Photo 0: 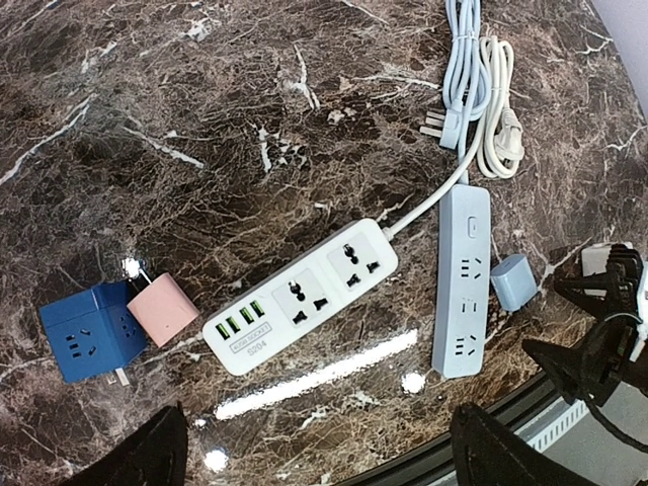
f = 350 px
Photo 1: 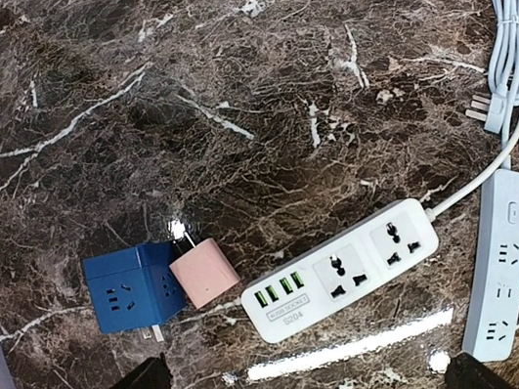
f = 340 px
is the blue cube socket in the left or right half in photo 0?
left
